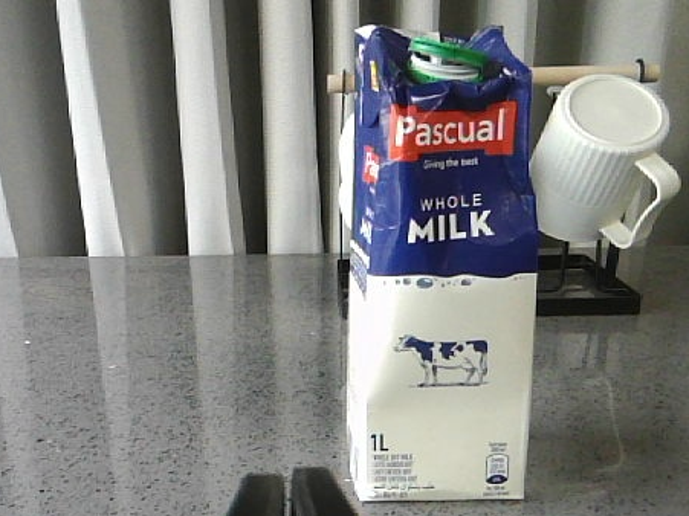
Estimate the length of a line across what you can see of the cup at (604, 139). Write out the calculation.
Physical span ≈ 11.2 cm
Opposite edges: (604, 75), (604, 235)
Apparent span = 235 − 75 = 160 px
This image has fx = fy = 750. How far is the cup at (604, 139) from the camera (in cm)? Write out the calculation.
Distance = focal length × physical span ÷ apparent span = 750 × 11.2 ÷ 160 = 52.5 cm
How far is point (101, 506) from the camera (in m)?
0.346
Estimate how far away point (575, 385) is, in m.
0.456
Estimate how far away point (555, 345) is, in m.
0.517
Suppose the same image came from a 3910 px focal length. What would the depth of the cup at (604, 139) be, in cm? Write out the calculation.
Distance = focal length × physical span ÷ apparent span = 3910 × 11.2 ÷ 160 = 273.7 cm
